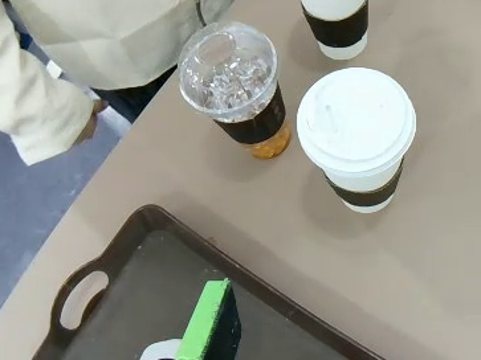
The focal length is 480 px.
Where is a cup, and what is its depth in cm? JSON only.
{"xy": [357, 113], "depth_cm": 35.5}
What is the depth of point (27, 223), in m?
1.616
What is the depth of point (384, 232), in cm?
48.0
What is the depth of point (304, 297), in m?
0.468
